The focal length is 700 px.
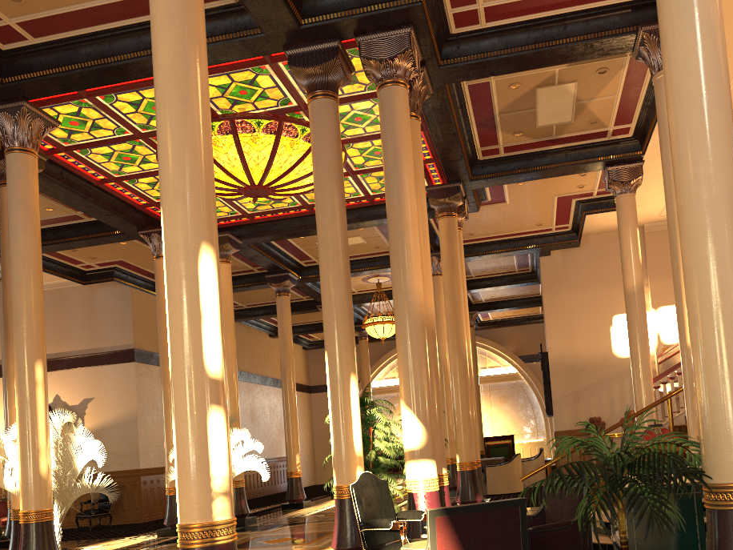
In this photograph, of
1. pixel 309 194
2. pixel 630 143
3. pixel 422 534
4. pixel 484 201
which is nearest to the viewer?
pixel 422 534

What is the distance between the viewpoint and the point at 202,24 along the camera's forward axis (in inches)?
202

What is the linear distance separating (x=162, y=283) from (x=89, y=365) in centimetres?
553

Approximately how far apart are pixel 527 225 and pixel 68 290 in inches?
459

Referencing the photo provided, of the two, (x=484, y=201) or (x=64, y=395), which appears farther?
(x=64, y=395)

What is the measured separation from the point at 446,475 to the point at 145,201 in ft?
27.2

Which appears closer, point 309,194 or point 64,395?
point 309,194

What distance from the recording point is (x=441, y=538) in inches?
148

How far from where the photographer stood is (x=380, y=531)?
584 cm

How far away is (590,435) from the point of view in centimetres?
1675

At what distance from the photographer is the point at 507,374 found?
2846cm

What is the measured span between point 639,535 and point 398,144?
5128 millimetres

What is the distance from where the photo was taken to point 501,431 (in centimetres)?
2809

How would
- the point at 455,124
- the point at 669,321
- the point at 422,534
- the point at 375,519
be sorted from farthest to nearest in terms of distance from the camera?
the point at 669,321
the point at 455,124
the point at 422,534
the point at 375,519

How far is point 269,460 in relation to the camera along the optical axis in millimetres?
24926

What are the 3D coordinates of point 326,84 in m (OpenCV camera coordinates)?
(-0.47, -2.12, 8.55)

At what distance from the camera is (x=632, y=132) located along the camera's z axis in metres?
12.0

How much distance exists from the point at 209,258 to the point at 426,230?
4521 millimetres

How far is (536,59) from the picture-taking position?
9.09 metres

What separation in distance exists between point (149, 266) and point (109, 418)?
3918 millimetres

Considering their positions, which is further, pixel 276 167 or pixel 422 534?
pixel 276 167

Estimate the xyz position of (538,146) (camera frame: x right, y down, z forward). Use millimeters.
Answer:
(2934, -2174, 12330)

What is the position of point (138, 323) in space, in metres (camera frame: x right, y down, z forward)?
(-5.76, 1.29, 18.31)
